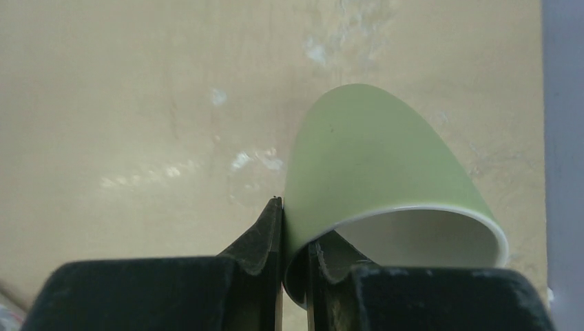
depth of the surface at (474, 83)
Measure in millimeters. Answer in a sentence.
Relative to the camera, the surface at (474, 83) sits at a depth of 302 millimetres.
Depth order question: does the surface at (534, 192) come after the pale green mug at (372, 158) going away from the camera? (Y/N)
Y.
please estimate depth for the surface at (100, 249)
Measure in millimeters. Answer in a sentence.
The distance between the camera and the surface at (100, 249) comes out to 326 millimetres.
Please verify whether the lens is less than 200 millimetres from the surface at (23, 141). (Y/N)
N.
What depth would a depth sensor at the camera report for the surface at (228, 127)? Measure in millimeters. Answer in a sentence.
The surface at (228, 127) sits 307 millimetres from the camera.
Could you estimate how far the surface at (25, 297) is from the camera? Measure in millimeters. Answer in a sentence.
The camera is separated from the surface at (25, 297) by 334 millimetres.
